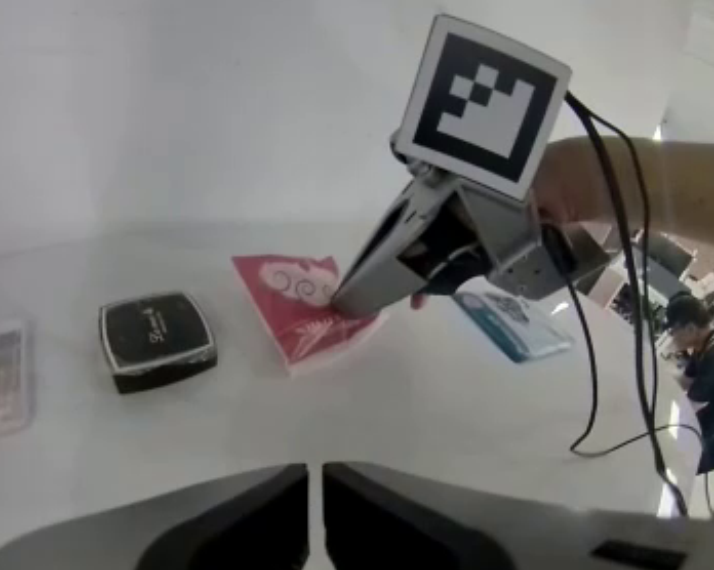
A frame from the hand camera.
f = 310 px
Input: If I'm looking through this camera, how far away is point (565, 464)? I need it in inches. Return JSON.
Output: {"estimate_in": 8.1}
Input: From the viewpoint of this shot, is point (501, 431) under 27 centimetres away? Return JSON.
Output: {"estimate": true}
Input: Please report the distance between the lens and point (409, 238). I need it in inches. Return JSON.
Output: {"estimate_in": 6.7}
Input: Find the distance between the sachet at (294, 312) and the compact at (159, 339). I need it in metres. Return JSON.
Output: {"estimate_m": 0.093}
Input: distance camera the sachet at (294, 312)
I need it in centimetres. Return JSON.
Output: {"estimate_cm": 21.3}
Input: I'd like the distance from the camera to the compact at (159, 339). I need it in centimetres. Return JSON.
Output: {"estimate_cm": 15.6}
